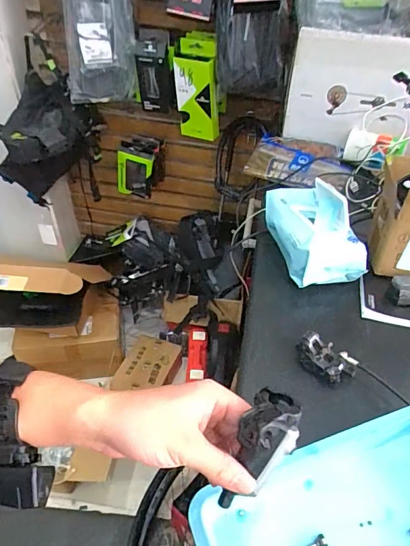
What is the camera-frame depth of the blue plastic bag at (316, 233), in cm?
67.4
